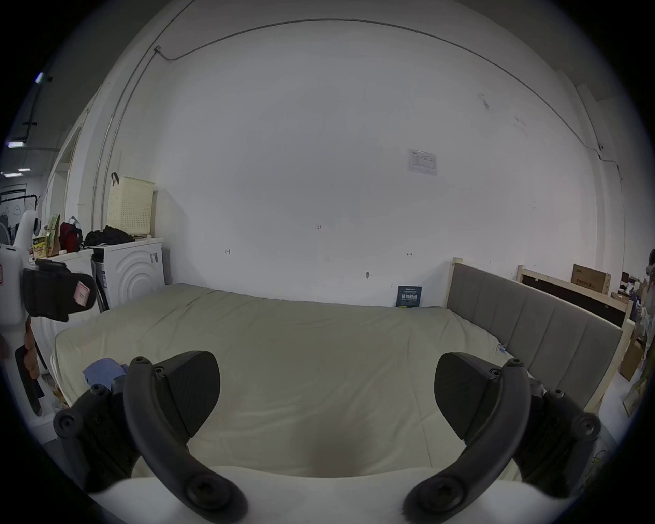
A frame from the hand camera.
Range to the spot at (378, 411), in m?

Roughly 0.401m from the viewpoint.

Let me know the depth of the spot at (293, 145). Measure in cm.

Approximately 113.9cm.

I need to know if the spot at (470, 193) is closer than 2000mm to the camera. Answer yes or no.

Yes

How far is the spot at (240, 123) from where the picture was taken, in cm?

Maybe 112.0cm.

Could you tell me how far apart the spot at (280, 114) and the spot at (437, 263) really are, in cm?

Around 153.3cm.

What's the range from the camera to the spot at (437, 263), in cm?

I'd estimate 120.6cm.

